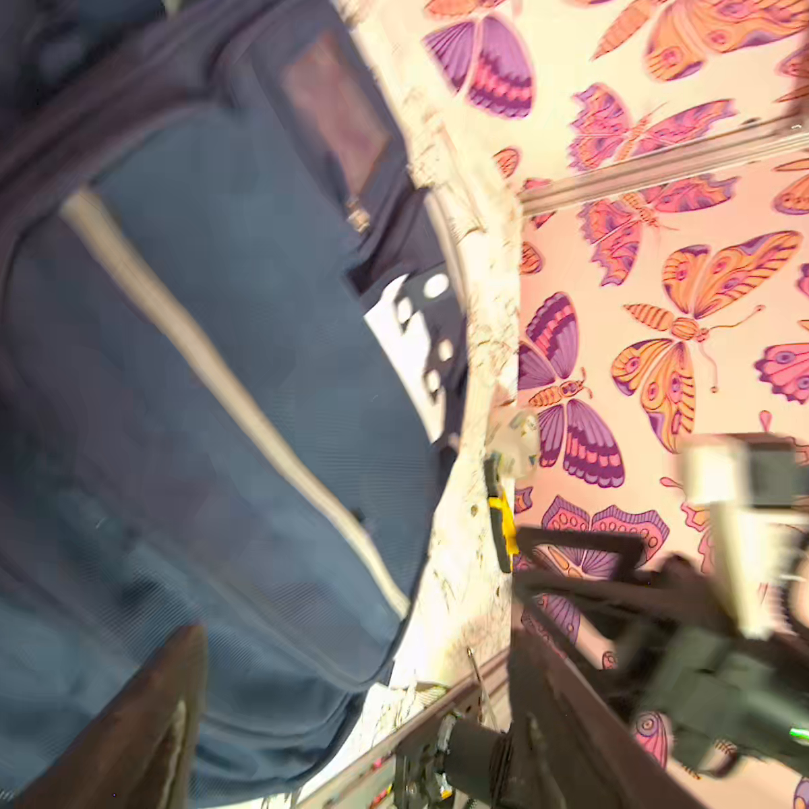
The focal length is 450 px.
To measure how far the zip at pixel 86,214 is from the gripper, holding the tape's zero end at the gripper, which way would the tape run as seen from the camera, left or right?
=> left
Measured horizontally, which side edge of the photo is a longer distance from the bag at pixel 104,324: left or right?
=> right
